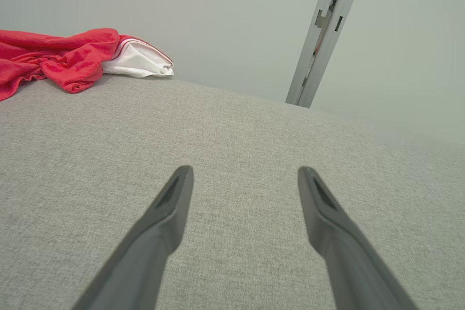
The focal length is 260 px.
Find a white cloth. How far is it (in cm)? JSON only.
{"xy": [139, 61], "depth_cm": 41.4}
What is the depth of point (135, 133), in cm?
28.2
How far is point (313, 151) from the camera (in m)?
0.320
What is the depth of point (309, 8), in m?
0.622
